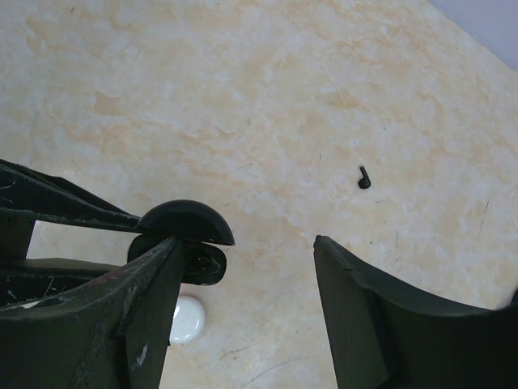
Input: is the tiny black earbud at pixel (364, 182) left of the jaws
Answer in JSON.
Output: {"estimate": false}
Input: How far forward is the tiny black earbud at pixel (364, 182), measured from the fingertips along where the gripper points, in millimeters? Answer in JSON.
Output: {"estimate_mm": 208}
